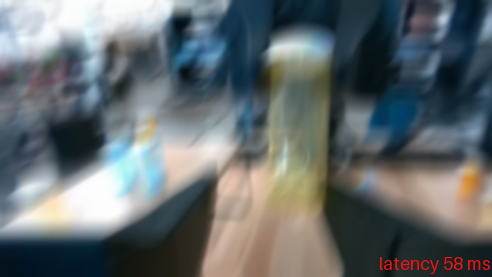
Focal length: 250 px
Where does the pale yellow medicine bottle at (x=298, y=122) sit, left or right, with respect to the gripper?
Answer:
right
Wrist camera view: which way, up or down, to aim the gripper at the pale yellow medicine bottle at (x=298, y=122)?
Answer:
up
